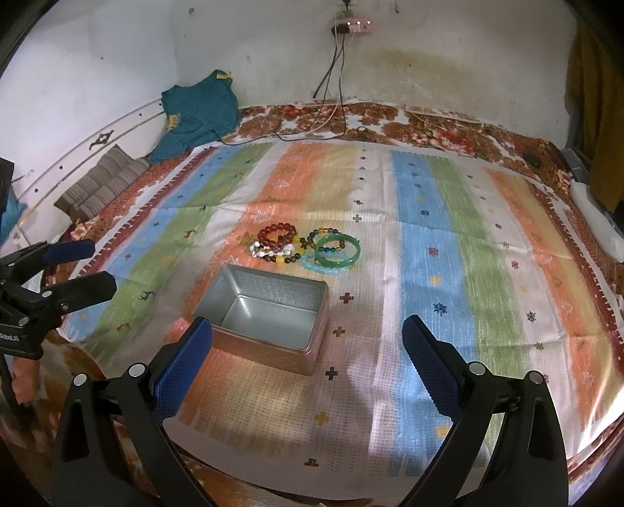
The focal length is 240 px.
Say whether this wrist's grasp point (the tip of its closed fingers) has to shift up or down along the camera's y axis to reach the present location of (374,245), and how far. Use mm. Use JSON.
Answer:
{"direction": "up", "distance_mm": 53}

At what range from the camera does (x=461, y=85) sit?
2.254 feet

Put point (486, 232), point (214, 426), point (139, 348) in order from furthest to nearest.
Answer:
point (486, 232)
point (139, 348)
point (214, 426)

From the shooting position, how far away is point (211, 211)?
495mm

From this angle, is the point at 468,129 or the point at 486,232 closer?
the point at 486,232

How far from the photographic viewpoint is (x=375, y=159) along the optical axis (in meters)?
0.631

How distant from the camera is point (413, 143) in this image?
0.725 meters

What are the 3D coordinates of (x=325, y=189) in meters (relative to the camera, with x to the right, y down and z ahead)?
(0.033, -0.148, 0.527)

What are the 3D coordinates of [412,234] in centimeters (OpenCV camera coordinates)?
(18.2, -3.7, 40.3)

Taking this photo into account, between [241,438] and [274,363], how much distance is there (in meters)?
0.098

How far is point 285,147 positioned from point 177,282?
21.67 inches

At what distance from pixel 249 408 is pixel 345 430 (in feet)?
0.343

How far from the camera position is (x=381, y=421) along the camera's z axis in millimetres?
198

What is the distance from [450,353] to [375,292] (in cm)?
25.8

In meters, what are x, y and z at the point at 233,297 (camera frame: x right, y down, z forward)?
(-0.110, 0.060, 0.323)

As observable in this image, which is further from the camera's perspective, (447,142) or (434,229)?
(447,142)

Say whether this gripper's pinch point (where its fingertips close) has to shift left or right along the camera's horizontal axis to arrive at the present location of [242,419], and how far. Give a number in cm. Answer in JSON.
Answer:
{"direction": "left", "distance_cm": 7.5}

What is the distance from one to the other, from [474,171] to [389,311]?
0.606 metres

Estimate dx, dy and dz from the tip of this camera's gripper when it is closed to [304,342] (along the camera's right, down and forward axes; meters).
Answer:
(-0.009, 0.073, 0.156)

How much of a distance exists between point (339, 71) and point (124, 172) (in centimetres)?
98.3

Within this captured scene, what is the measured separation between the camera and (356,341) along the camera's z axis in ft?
0.901

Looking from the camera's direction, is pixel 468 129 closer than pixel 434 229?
No

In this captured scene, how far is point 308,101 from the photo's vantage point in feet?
3.152

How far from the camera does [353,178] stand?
0.559 metres

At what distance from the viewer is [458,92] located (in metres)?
0.716

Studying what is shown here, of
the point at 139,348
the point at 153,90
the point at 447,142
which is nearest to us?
the point at 139,348

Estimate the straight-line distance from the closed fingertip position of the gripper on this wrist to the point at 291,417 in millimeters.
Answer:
160
